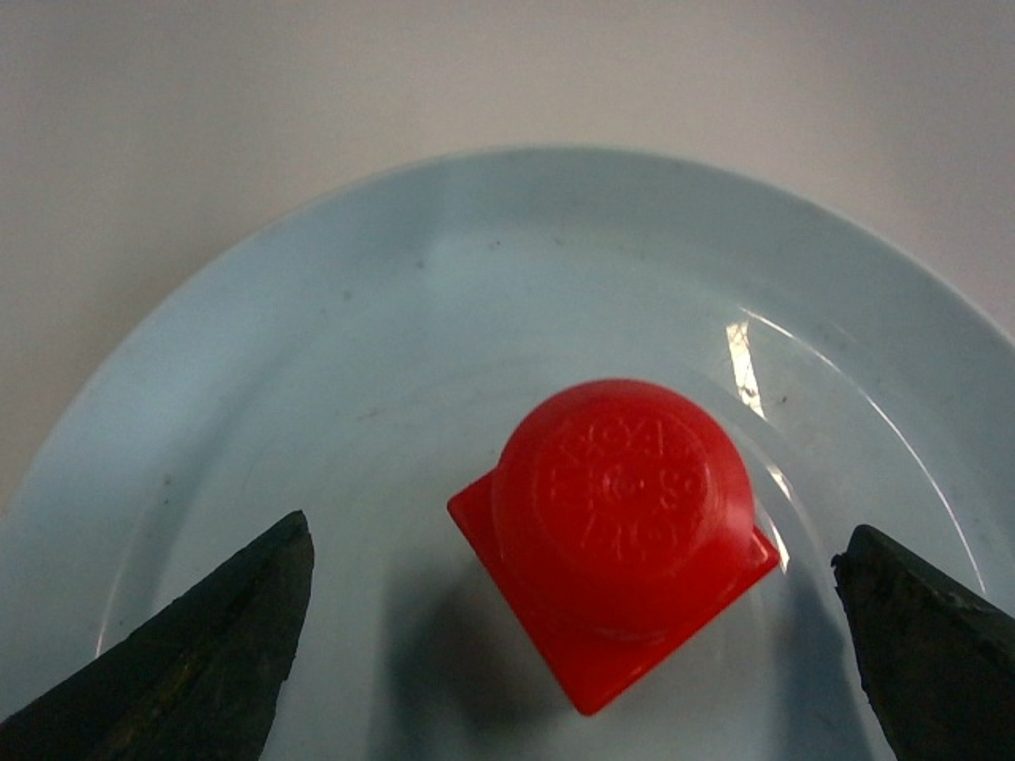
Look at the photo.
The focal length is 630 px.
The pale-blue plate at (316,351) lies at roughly 130 millimetres from the camera.
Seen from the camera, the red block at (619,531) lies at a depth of 73 millimetres.
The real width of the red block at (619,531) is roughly 36 millimetres.
